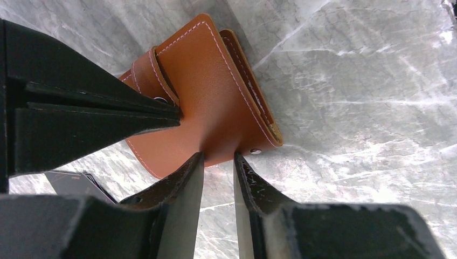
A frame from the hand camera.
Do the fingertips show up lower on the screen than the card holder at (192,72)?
yes
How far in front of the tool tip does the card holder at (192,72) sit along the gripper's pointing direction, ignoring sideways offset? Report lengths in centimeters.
~2.1 centimeters
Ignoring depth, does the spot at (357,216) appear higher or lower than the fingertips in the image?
lower
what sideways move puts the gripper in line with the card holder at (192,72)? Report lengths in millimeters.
13 millimeters to the left
